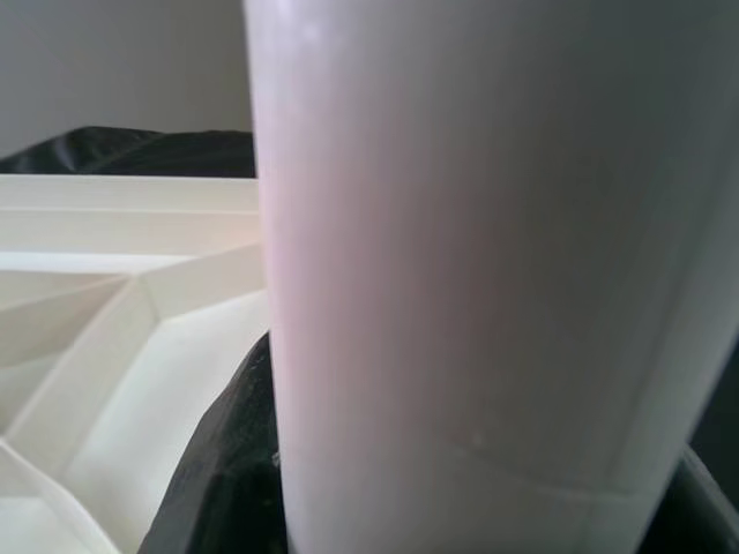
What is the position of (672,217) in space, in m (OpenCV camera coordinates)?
(0.030, -0.005, 0.045)

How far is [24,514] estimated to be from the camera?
0.166 meters

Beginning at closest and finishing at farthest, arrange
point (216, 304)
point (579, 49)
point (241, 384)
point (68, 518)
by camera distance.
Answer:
point (579, 49) < point (241, 384) < point (68, 518) < point (216, 304)

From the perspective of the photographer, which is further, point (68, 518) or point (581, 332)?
point (68, 518)

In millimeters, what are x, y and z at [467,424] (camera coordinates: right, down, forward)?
(11, 18, 54)

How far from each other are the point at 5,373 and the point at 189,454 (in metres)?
0.219

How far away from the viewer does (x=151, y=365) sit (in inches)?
9.26

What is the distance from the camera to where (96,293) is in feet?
0.858

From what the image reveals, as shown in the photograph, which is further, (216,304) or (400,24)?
(216,304)

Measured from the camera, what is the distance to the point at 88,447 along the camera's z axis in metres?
0.191

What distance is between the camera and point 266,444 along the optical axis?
6.3cm

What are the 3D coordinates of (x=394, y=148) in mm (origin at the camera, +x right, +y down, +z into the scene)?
(3, -12, 46)

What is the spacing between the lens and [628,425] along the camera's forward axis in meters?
0.056

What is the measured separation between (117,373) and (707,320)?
0.797 feet

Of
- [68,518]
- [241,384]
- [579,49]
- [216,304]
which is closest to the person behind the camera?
[579,49]

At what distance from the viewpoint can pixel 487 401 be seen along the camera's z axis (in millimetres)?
52

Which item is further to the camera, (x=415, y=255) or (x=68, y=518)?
(x=68, y=518)

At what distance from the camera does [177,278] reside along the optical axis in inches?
10.71

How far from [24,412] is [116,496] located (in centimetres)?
6.1

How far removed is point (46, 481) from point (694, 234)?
20.7 cm

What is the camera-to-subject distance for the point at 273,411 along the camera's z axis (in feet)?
0.220
